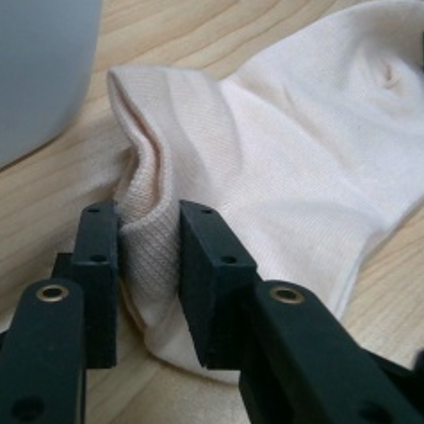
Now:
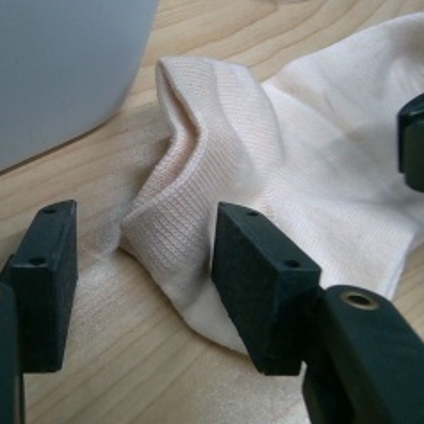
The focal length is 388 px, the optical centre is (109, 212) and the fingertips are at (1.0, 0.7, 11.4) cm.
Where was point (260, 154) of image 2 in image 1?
[217, 164]
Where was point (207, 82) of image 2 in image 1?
[161, 93]
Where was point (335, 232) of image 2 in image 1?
[288, 244]
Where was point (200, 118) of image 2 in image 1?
[159, 133]
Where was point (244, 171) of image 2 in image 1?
[200, 186]
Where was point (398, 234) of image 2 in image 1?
[349, 241]
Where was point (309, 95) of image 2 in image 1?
[269, 91]
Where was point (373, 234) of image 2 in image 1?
[324, 244]
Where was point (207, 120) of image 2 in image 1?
[166, 134]
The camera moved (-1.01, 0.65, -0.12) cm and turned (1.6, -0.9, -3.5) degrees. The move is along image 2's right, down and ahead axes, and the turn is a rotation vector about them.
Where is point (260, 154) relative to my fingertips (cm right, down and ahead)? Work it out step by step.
Match in image 1: (217, 164)
Lens distortion: small
Without the rotation = (217, 164) rotated by (-1.6, 0.9, 3.5) degrees = (226, 182)
Shift in x = 226 - 260 = -34 px
Pixels from centre = 226 - 109 = 117 px
Depth = (focal length * move right - pixels from centre * move ahead) / shift = (388 * (-1.01) - 117 * (-0.12)) / (-34) = (-391.88 - (-14.04)) / (-34) = -377.84 / (-34) = 11.1 cm
Right of the camera = (x - centre x) * depth / focal length = (260 - 109) * 11.1 / 388 = 4.3 cm
Down from the camera = (y - centre y) * depth / focal length = (154 - 212) * 11.1 / 388 = -1.7 cm
From the fingertips = (right, down, depth) - fingertips = (4.3, -1.7, 11.1) - (1.0, 0.7, 11.4) = (3.3, -2.4, -0.3) cm
Is that point where the fingertips would close? no
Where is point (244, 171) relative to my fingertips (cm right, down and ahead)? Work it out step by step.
Match in image 1: (200, 186)
Lens distortion: small
Without the rotation = (200, 186) rotated by (-1.6, 0.9, 3.5) degrees = (207, 203)
Shift in x = 207 - 244 = -37 px
Pixels from centre = 207 - 109 = 98 px
Depth = (focal length * move right - pixels from centre * move ahead) / shift = (388 * (-1.01) - 98 * (-0.12)) / (-37) = (-391.88 - (-11.76)) / (-37) = -380.12 / (-37) = 10.3 cm
Right of the camera = (x - centre x) * depth / focal length = (244 - 109) * 10.3 / 388 = 3.6 cm
Down from the camera = (y - centre y) * depth / focal length = (171 - 212) * 10.3 / 388 = -1.1 cm
From the fingertips = (right, down, depth) - fingertips = (3.6, -1.1, 10.3) - (1.0, 0.7, 11.4) = (2.6, -1.8, -1.1) cm
Is that point where the fingertips would close? no
